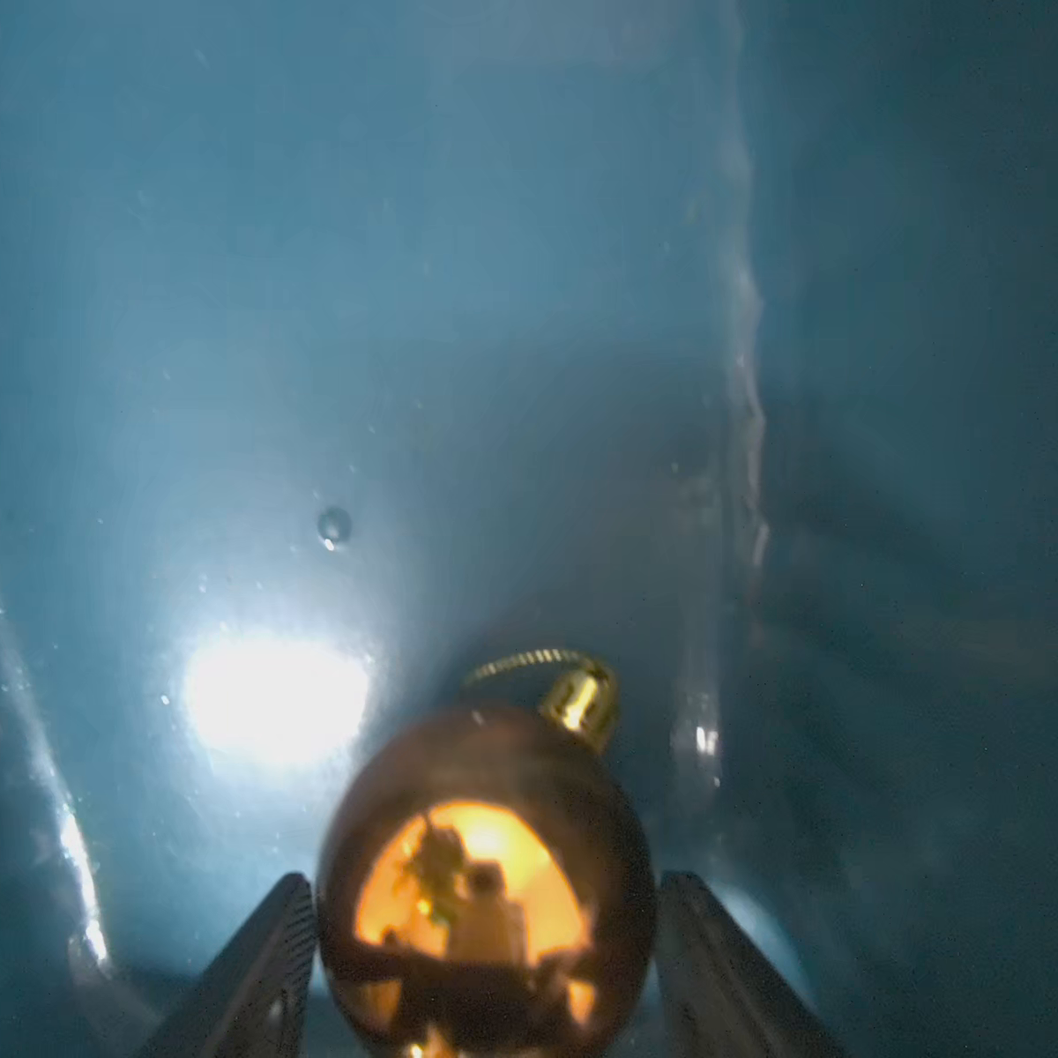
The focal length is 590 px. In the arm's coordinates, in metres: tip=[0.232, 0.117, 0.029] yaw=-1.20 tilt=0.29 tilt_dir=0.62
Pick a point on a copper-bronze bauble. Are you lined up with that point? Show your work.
Copper-bronze bauble: pixel (486, 778)
Where the gripper would land: (486, 899)
Gap right in the picture ≈ 0.000 m
Gap up in the picture ≈ 0.022 m
Picture right, in the arm's axes = (cos(yaw), sin(yaw)) = (cos(-1.20), sin(-1.20)) = (0.362, -0.932)
Picture up, in the arm's axes = (-sin(yaw), cos(yaw)) = (0.932, 0.362)
Move = gap right · picture right + gap up · picture up = 0.000 · (0.362, -0.932) + 0.022 · (0.932, 0.362) = (0.021, 0.008) m
Goal = tip + move = (0.232, 0.117) + (0.021, 0.008) = (0.253, 0.125) m
Length of the move = √(0.021² + 0.008²) = 0.022 m
Lined up (within 0.02 m)? 0.022 ≥ 0.02, so no
